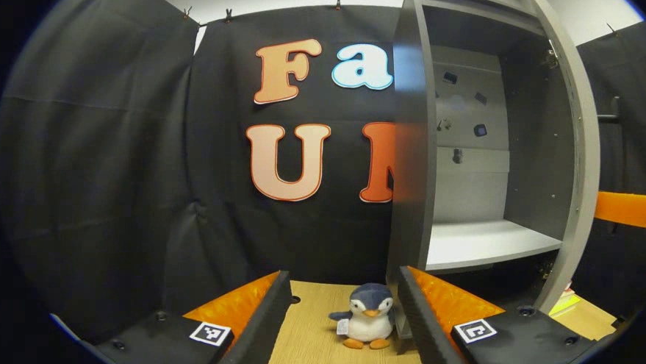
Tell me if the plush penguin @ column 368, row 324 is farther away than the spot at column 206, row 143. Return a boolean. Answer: false
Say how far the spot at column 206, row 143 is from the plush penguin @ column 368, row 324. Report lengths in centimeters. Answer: roughly 90.7 cm
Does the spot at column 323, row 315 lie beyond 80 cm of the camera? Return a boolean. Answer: false
